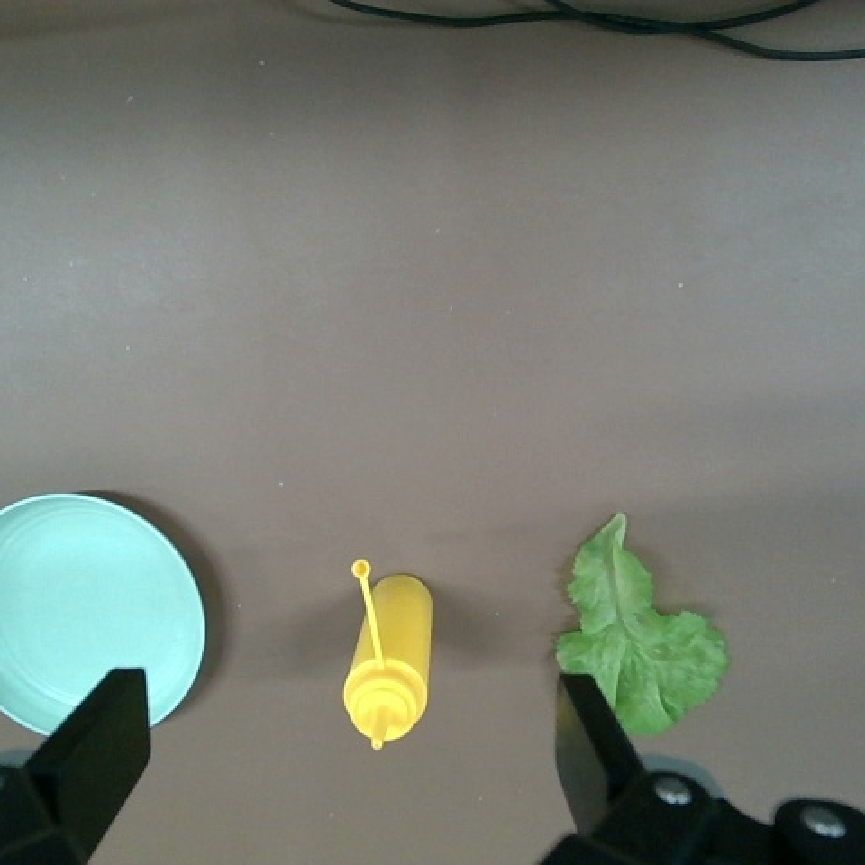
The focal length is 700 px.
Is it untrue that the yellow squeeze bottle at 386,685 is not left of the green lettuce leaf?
yes
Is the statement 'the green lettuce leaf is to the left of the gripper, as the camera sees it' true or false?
false
